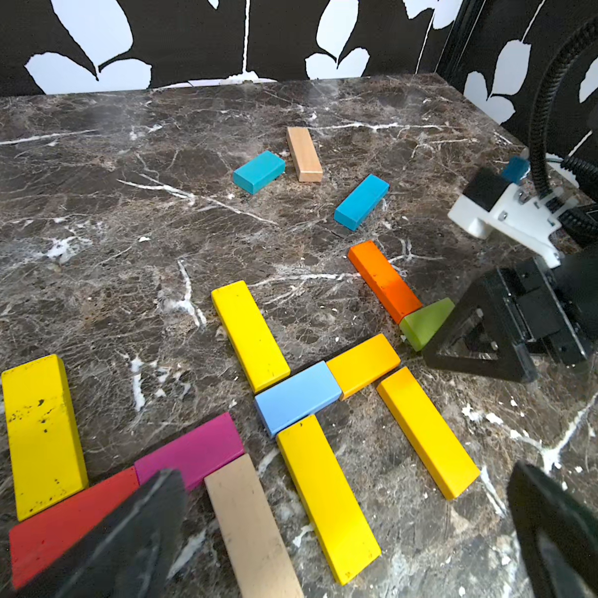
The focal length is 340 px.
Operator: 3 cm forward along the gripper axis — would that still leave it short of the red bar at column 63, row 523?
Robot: yes
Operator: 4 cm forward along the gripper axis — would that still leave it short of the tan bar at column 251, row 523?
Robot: yes
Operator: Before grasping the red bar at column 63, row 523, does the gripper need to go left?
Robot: yes
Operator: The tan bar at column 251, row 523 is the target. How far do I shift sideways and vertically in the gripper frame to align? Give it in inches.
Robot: 2.1 in left, 4.7 in down
